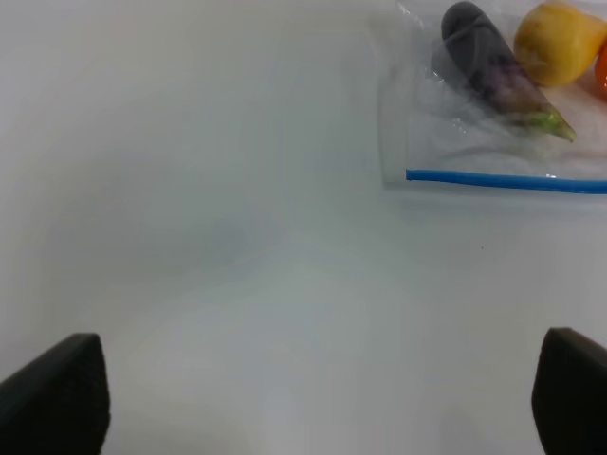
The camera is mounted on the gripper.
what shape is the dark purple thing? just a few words long and rounded
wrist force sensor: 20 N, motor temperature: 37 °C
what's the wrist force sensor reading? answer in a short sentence the wrist force sensor reads 20 N.
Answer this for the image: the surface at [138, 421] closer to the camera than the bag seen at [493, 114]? Yes
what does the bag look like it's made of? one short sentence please it looks like it's made of clear plastic.
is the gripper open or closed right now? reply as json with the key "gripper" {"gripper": "open"}
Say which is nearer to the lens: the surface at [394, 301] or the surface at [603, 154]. The surface at [394, 301], by the look of it.
